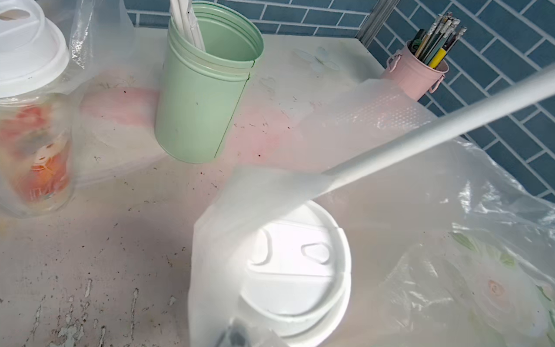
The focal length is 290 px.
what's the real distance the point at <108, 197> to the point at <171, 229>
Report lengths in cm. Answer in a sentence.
A string stretched from the point at <108, 197> to the point at <171, 229> would measure 8.0 centimetres.
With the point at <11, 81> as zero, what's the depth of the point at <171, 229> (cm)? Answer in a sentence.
Subtracting the depth of the point at <11, 81> from that of the point at <171, 229> gives 17.5 centimetres.
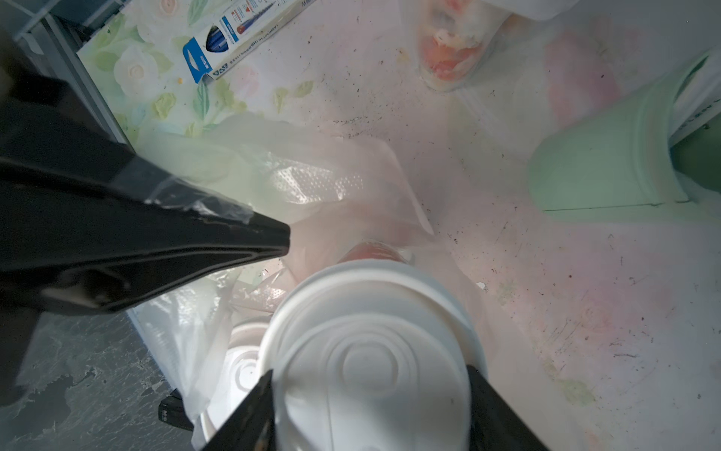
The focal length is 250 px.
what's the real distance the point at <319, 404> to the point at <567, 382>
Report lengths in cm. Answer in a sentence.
A string stretched from the point at <319, 404> to the point at <567, 382> would measure 38.3 centimetres.
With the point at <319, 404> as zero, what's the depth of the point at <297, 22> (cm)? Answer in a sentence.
Subtracting the depth of the point at <319, 404> from that of the point at <297, 22> gives 25.4 centimetres.
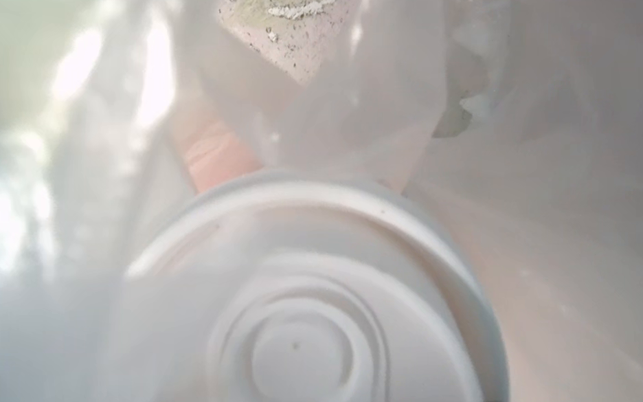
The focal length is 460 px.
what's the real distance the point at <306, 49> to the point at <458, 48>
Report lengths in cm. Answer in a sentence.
A string stretched from the point at <306, 49> to the point at <458, 48> would measure 8.4 centimetres.
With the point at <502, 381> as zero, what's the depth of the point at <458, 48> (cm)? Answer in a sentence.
Subtracting the depth of the point at <502, 381> from that of the point at <458, 48> gives 15.1 centimetres.
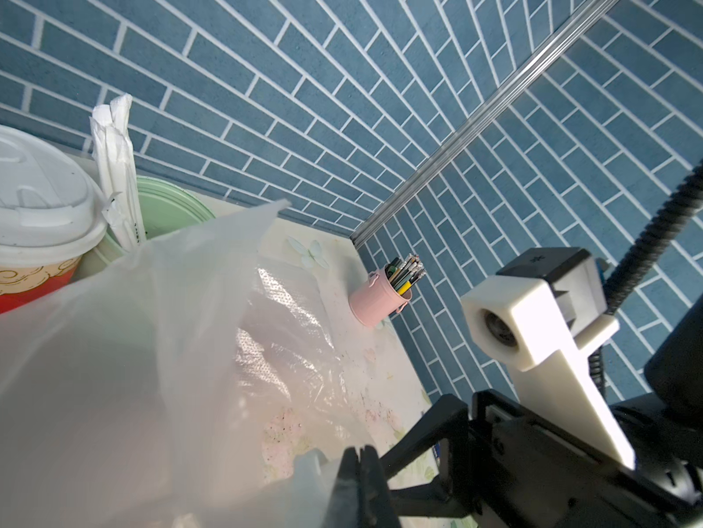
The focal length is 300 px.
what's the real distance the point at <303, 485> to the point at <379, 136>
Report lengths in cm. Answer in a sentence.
A string stretched from the point at <303, 485> to the point at <379, 136> would measure 68.0 centimetres.
